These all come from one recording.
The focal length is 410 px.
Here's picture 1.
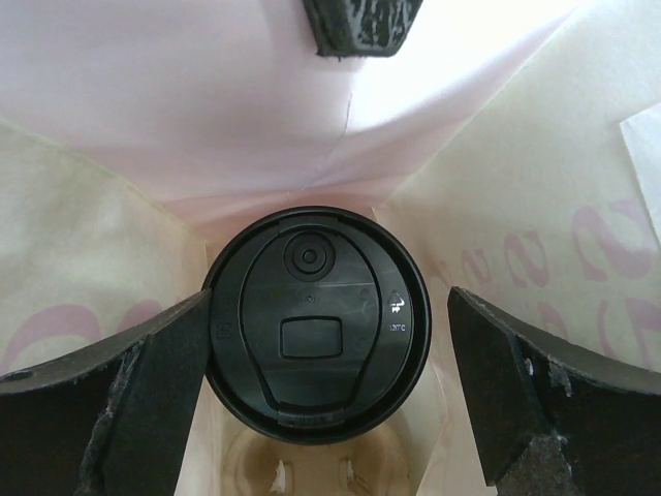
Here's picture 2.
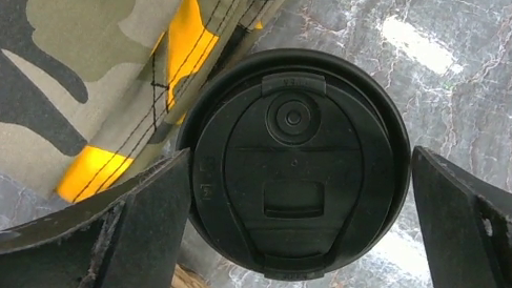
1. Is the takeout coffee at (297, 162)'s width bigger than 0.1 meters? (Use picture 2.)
No
